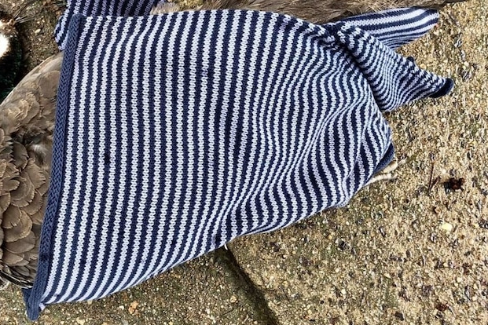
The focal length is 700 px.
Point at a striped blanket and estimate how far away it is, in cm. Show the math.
Position in the image: (207, 126)
Edge pixels: (49, 192), (436, 20)
Span in pixels = sqrt((436 - 49)^2 + (192 - 20)^2) = 424 px
Real span ≈ 43.1 cm
Depth = focal length * real span / span in pixels = 700 * 43.1 / 424 = 71.2 cm
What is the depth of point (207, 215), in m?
0.734
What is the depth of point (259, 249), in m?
0.987
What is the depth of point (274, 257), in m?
0.987
